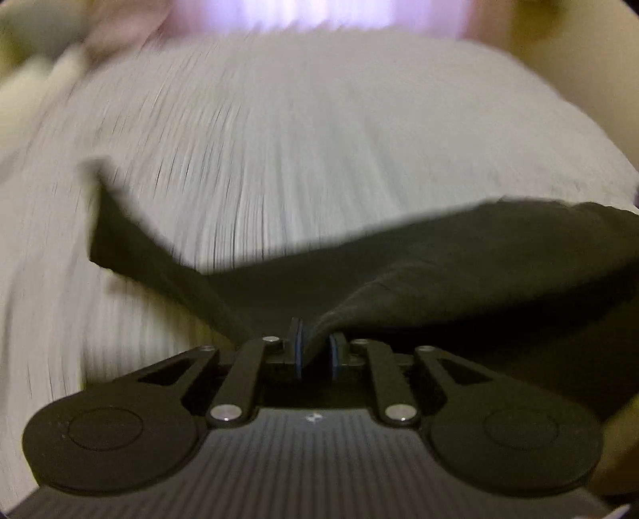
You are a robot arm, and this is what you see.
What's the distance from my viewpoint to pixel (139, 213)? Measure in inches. 12.6 inches
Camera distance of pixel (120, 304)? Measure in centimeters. 23.7 centimeters
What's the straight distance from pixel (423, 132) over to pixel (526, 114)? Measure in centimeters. 39.3 centimeters
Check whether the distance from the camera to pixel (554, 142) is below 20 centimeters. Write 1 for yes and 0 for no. 0
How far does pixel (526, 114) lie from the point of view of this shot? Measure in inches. 21.7 inches
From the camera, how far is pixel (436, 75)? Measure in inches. 24.8 inches
